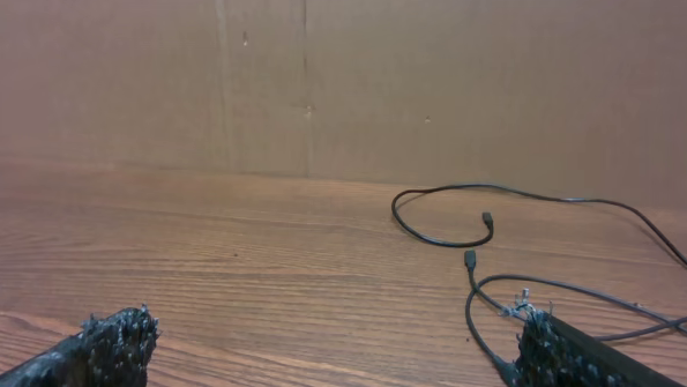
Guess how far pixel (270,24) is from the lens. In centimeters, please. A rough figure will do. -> 57
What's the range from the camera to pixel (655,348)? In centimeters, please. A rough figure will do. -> 32
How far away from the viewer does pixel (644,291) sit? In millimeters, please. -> 389
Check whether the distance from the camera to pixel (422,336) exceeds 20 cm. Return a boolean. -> true
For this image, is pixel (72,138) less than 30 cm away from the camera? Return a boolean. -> false
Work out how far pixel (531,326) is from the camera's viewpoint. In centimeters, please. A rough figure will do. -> 9
